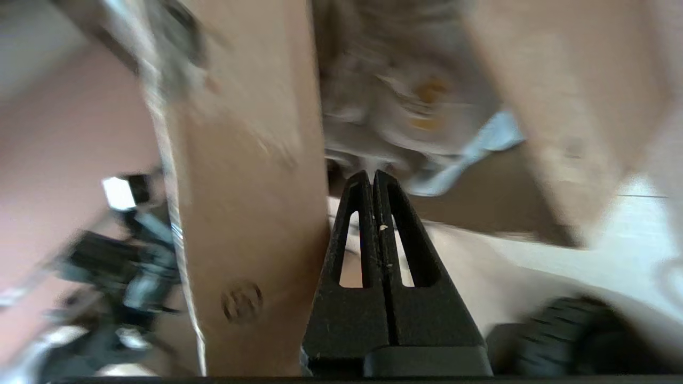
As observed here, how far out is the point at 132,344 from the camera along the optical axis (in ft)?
1.435

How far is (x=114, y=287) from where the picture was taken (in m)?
0.406

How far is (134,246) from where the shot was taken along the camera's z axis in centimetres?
40.9

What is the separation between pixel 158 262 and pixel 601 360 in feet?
1.739

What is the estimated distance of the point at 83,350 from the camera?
454 mm

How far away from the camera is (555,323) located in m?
0.428

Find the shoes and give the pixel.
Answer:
(405, 101)

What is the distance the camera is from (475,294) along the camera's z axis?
0.718m

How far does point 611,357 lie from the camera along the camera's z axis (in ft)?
1.330

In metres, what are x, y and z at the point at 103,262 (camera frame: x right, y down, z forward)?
(-0.280, 0.081, 0.398)

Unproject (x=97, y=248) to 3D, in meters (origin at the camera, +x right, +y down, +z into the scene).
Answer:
(-0.287, 0.064, 0.398)

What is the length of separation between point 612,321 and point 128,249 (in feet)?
1.927

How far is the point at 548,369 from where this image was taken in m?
0.409

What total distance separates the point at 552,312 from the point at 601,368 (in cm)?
7.5

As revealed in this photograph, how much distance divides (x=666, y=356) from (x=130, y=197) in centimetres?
66.6
